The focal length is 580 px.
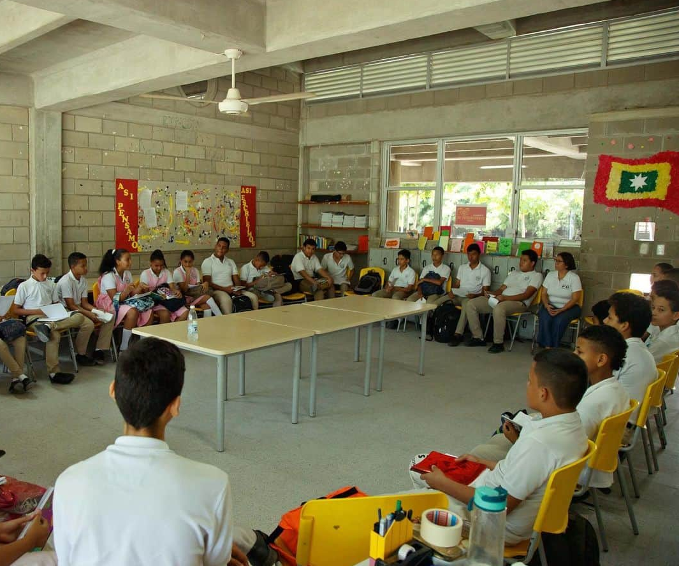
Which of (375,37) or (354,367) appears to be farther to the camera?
(354,367)

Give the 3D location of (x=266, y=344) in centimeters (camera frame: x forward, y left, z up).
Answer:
(382, 48, -41)

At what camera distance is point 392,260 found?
8592 millimetres

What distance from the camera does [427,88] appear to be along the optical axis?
8.42 meters

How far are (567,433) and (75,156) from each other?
682cm

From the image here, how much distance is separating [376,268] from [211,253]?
96.9 inches

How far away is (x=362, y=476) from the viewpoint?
345 centimetres

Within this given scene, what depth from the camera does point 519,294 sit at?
23.5 feet

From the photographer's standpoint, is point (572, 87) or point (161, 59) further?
point (572, 87)

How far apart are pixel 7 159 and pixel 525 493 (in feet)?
22.4

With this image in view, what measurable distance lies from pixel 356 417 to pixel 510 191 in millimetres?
4666

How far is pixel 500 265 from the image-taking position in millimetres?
7664

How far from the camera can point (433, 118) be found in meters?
8.36

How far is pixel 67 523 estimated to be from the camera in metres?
1.25

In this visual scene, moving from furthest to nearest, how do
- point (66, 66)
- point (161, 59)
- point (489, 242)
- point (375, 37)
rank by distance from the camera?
point (489, 242) > point (66, 66) > point (161, 59) > point (375, 37)

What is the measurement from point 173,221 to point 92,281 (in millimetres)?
1390

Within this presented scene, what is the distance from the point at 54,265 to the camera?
701 cm

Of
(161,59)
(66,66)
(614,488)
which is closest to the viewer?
(614,488)

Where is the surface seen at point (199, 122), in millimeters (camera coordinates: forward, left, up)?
(8284, 2007, 2300)

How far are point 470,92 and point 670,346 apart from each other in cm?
516

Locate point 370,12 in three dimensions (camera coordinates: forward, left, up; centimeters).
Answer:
(402, -21, 188)

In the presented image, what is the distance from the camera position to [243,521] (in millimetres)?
2888

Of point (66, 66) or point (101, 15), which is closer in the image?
point (101, 15)
